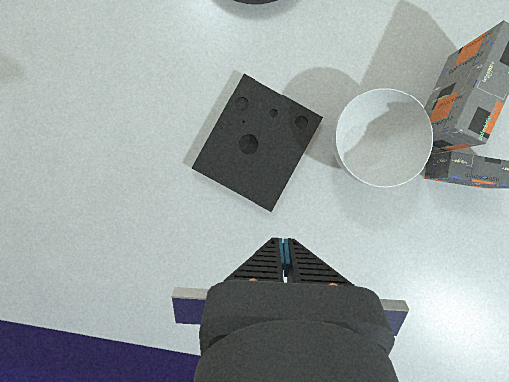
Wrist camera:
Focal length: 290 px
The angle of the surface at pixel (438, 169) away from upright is 0 degrees.
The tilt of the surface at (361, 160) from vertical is 89 degrees.
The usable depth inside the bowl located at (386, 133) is 6.4 cm.
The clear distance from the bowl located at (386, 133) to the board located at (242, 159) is 2.5 cm.
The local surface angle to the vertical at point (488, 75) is 90 degrees.
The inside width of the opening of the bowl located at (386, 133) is 12.4 cm.
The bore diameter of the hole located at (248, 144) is 2.9 cm.
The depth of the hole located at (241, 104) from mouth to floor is 0.5 cm.
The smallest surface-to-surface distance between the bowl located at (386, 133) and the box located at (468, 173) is 3.8 cm.
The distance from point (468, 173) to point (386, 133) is 11.8 cm.
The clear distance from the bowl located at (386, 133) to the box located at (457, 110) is 0.7 cm.
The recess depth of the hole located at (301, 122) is 0.8 cm.
